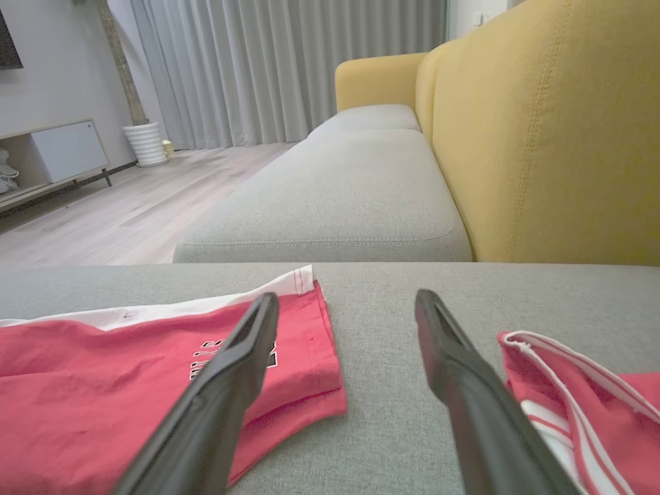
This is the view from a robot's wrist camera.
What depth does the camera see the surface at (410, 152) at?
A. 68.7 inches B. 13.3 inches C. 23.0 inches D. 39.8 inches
D.
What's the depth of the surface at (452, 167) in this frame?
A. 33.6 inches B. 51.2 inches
A.
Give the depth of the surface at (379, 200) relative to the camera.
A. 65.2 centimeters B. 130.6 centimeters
A.
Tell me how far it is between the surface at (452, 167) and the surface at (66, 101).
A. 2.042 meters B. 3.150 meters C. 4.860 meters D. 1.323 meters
B.
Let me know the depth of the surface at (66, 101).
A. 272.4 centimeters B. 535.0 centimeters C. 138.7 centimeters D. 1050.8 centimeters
A.
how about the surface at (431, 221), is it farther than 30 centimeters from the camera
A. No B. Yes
B.
